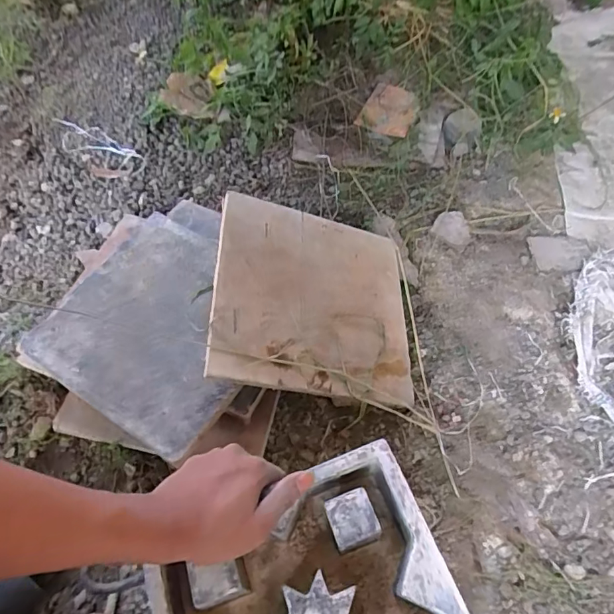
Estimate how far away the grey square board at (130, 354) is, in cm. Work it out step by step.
Endpoints: (216, 238), (85, 402)
Real span: about 25.1 cm
Span in pixels = sqrt((216 - 85)^2 + (402 - 238)^2) = 210 px
Focal length: about 480 px
Distance from the camera = focal length * real span / span in pixels = 480 * 25.1 / 210 = 57.4 cm
